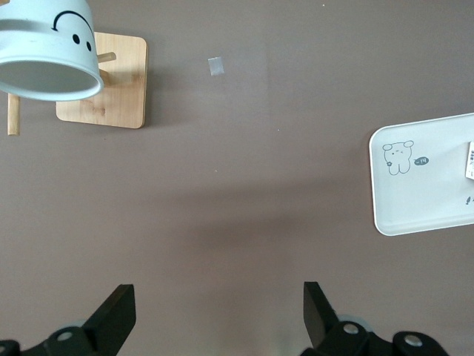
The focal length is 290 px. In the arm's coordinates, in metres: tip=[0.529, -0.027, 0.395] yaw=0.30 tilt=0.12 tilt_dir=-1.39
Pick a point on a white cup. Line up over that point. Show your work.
White cup: pixel (48, 52)
Going straight down, the gripper lands at: (236, 170)
Error right in the image ≈ -0.151 m
Error up in the image ≈ 0.156 m
Image right, in the arm's axes = (cos(yaw), sin(yaw)) = (cos(0.30), sin(0.30)) = (0.955, 0.296)
Image up, in the arm's axes = (-sin(yaw), cos(yaw)) = (-0.296, 0.955)
Move = error right × image right + error up × image up = -0.151 × (0.955, 0.296) + 0.156 × (-0.296, 0.955) = (-0.190, 0.104) m
New position = tip + move = (0.529, -0.027) + (-0.190, 0.104) = (0.339, 0.077) m
Length of the move = √((-0.190)² + 0.104²) = 0.217 m
Already lined up (within 0.02 m)? 0.217 ≥ 0.02, so no
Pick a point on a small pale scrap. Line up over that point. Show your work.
Small pale scrap: pixel (216, 66)
Going straight down, the gripper lands at: (236, 170)
Error right in the image ≈ -0.032 m
Error up in the image ≈ 0.191 m
Image right, in the arm's axes = (cos(yaw), sin(yaw)) = (cos(0.30), sin(0.30)) = (0.955, 0.296)
Image up, in the arm's axes = (-sin(yaw), cos(yaw)) = (-0.296, 0.955)
Move = error right × image right + error up × image up = -0.032 × (0.955, 0.296) + 0.191 × (-0.296, 0.955) = (-0.087, 0.173) m
New position = tip + move = (0.529, -0.027) + (-0.087, 0.173) = (0.442, 0.146) m
Length of the move = √((-0.087)² + 0.173²) = 0.194 m
Already lined up (within 0.02 m)? 0.194 ≥ 0.02, so no
